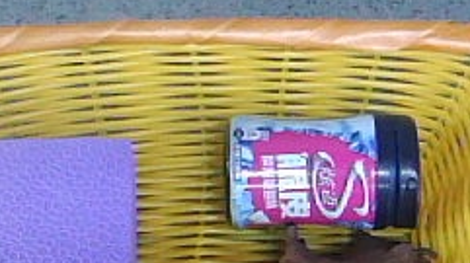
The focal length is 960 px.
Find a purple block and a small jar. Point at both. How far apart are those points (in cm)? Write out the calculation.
Purple block: at (51, 238), depth ~ 35.6 cm
Small jar: at (334, 172), depth ~ 38.7 cm
Gap in the image plane ~ 11.2 cm
Depth gap = 38.7 - 35.6 = 3.1 cm
Straight-line distance = sqrt(gap in the image plane**2 + depth gap**2) = sqrt(11.2**2 + 3.1**2) = 11.6 cm
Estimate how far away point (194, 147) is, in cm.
43.4
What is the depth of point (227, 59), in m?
0.410
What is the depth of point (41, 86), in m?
0.414
